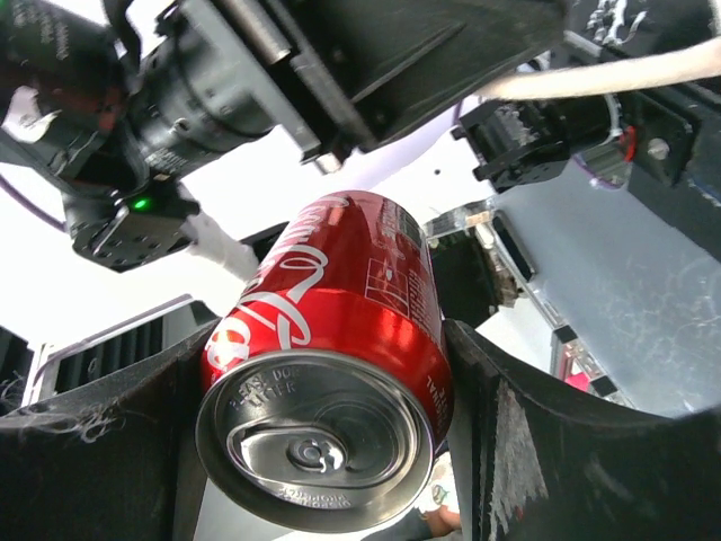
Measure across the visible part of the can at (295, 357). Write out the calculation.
Real size ≈ 5.6 cm
Opposite edges: (206, 349), (449, 372)
Size in pixels = sqrt((449 - 206)^2 + (372 - 349)^2) = 244 px
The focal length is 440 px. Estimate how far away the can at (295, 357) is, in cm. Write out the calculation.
Depth = focal length * real size / size in pixels = 440 * 5.6 / 244 = 10.1 cm
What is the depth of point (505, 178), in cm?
40.7
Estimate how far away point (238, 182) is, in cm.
62.4
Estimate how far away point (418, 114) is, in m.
0.18
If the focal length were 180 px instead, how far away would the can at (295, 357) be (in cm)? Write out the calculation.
Depth = focal length * real size / size in pixels = 180 * 5.6 / 244 = 4.1 cm
